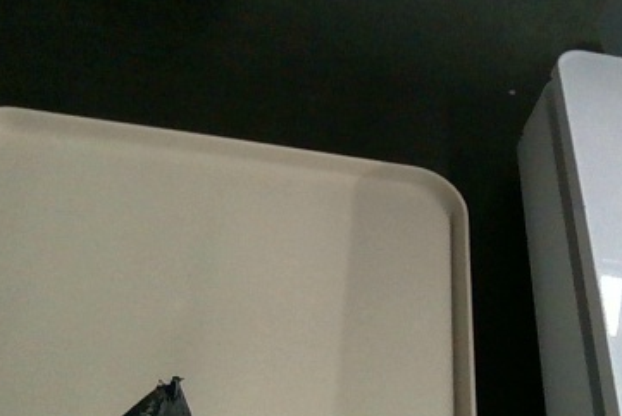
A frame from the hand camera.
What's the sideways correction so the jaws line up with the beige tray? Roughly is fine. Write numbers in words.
One hundred eighty-three millimetres to the left

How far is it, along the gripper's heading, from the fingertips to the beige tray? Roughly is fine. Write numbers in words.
Two hundred twenty-four millimetres

